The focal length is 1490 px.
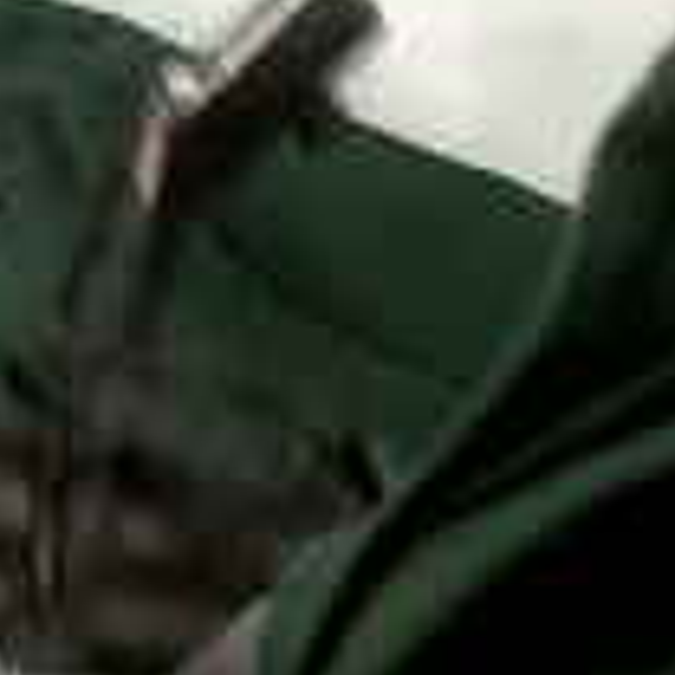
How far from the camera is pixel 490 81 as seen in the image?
48.4cm

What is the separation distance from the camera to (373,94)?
0.51 m

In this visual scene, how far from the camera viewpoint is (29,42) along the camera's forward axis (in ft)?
1.88

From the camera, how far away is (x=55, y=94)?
1.858 feet

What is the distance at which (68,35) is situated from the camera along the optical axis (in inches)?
22.56

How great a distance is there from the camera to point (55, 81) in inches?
22.36
